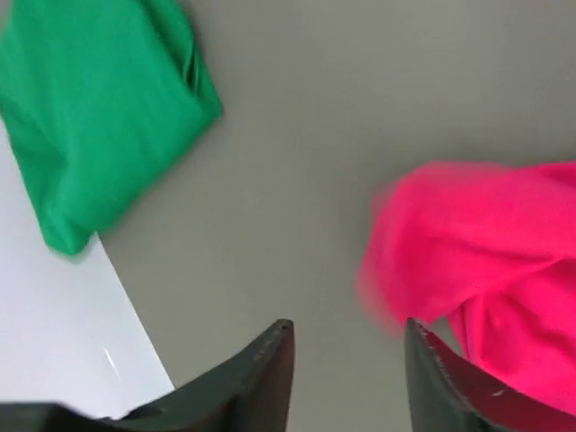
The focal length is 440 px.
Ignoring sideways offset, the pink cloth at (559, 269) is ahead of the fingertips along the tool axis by 1.8 in.
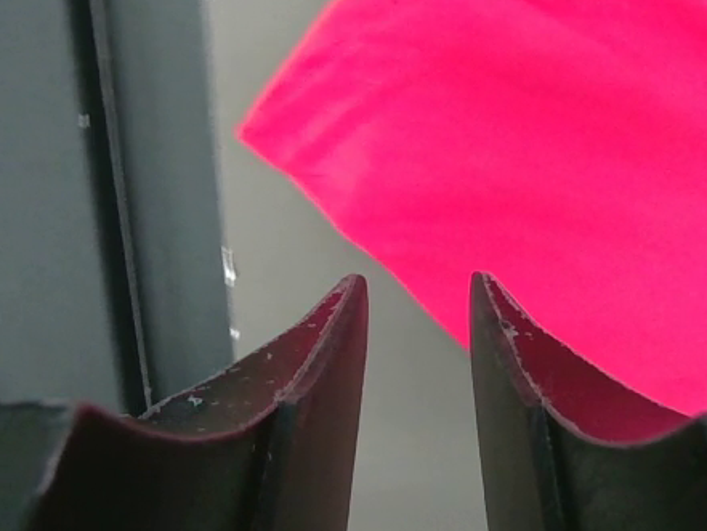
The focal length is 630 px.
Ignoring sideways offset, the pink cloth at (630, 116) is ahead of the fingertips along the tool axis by 2.8 in.
